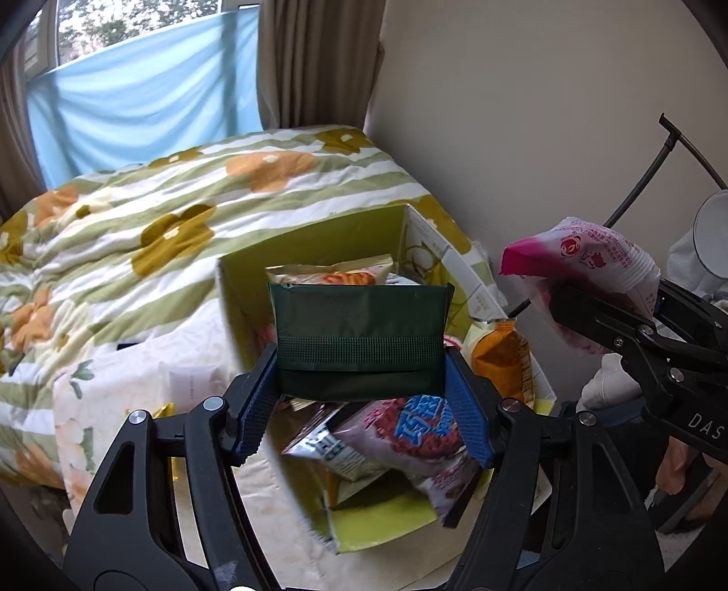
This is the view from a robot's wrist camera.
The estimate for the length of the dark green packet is 6.5 cm.
